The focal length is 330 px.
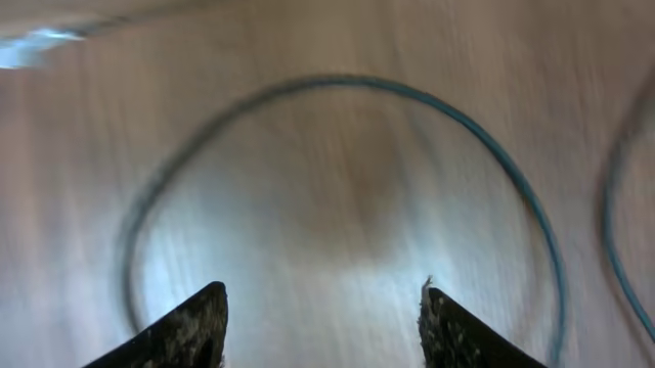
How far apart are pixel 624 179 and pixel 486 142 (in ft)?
0.231

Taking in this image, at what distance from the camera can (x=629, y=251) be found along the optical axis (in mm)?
165

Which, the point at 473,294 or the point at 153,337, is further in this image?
the point at 473,294

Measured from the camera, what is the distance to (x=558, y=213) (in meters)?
0.164

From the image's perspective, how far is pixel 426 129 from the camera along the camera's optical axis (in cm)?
16.3

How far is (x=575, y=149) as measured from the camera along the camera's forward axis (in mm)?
161

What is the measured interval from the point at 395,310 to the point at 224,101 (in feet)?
0.451

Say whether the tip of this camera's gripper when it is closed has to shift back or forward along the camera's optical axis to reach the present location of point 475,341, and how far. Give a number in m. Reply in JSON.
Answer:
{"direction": "back", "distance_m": 0.032}

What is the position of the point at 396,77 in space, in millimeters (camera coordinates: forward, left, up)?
(162, -33, 52)

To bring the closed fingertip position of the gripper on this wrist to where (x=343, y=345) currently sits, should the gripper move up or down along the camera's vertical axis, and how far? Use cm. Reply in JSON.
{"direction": "down", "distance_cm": 5.1}

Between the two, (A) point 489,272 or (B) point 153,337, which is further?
(A) point 489,272

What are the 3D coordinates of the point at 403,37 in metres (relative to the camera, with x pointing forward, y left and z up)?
(0.160, -0.036, 0.071)

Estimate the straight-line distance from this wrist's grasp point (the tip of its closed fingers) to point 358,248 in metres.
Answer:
0.076

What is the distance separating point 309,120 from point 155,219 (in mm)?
96

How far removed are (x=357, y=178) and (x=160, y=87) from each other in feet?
0.361

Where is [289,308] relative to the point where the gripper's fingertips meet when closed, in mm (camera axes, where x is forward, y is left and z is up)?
(78, 20, -31)

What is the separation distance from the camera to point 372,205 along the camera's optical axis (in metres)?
0.167

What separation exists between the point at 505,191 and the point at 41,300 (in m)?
0.252

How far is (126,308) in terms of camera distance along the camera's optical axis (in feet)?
0.583

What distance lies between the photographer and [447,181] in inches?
6.49

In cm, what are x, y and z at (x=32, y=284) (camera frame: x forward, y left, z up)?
(17.9, 16.1, -5.4)

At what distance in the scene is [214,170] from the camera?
0.556 ft

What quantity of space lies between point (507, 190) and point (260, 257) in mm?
129

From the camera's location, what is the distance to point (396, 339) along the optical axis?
17.3 cm

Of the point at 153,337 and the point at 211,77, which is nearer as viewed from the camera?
the point at 153,337
